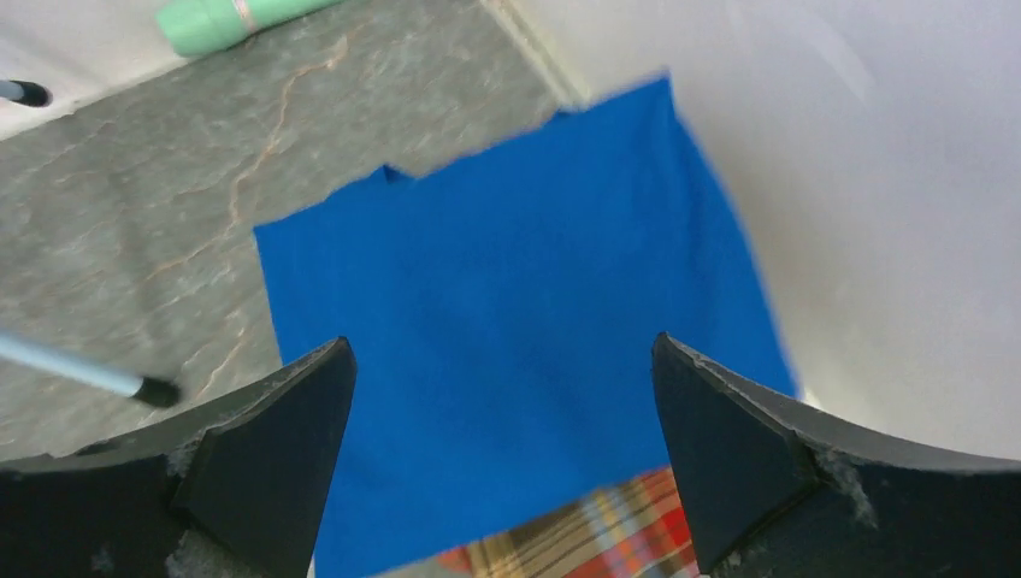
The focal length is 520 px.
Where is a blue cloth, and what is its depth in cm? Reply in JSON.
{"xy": [501, 273], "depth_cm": 28.5}
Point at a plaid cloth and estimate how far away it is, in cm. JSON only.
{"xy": [611, 536], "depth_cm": 27.5}
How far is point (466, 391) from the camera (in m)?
0.270
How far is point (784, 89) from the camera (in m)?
0.277
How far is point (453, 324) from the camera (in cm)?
27.7
